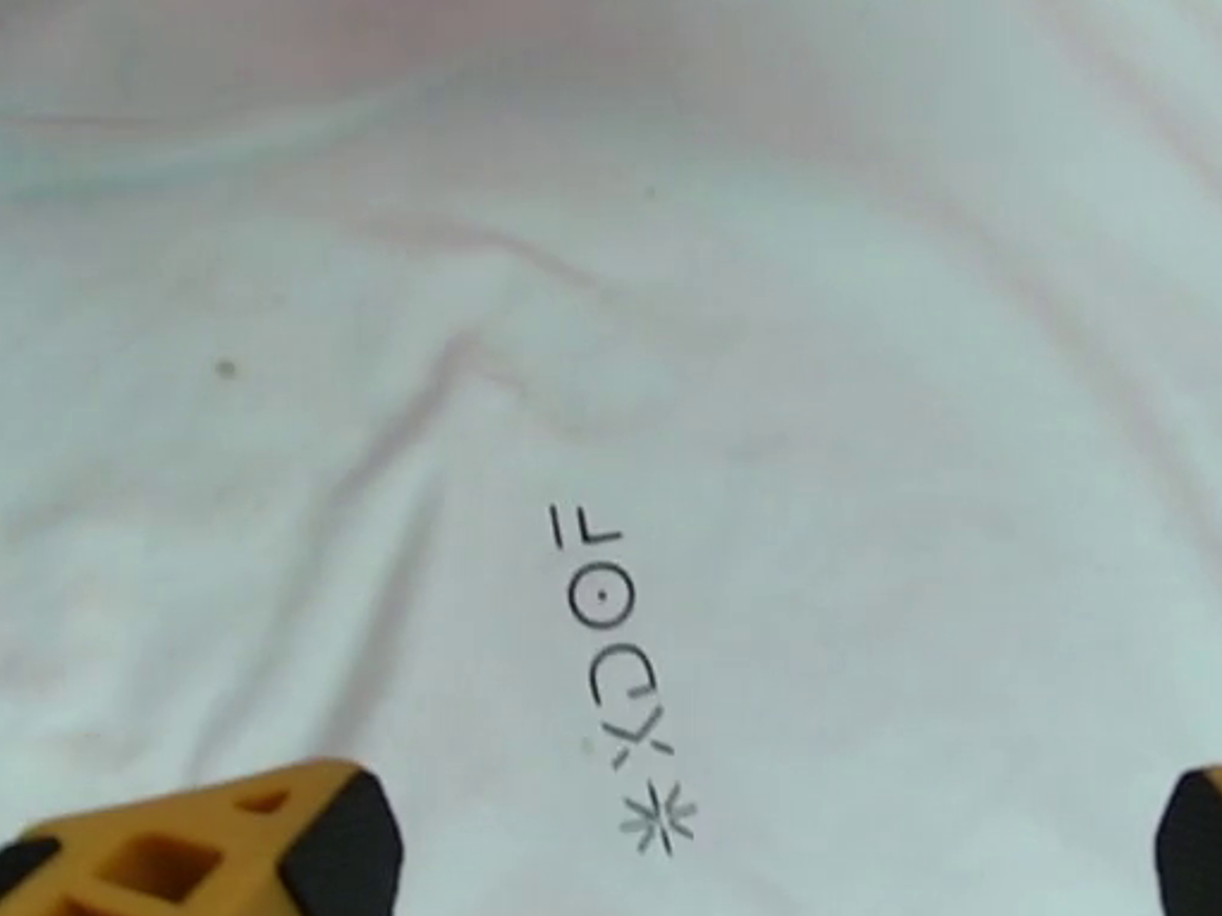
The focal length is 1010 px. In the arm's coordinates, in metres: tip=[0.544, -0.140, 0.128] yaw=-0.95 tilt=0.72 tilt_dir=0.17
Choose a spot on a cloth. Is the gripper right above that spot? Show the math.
Cloth: at (694, 333)
Spot straight below the gripper: (568, 655)
Gap right in the image ≈ 0.025 m
Gap up in the image ≈ 0.068 m
Image right, in the arm's axes = (cos(yaw), sin(yaw)) = (cos(-0.95), sin(-0.95)) = (0.582, -0.813)
Image up, in the arm's axes = (-sin(yaw), cos(yaw)) = (0.813, 0.582)
Move = gap right × image right + gap up × image up = 0.025 × (0.582, -0.813) + 0.068 × (0.813, 0.582) = (0.070, 0.019) m
Goal = tip + move = (0.544, -0.140) + (0.070, 0.019) = (0.614, -0.121) m
Distance to move = √(0.070² + 0.019²) = 0.073 m
Lined up (within 0.02 m)? 0.073 ≥ 0.02, so no
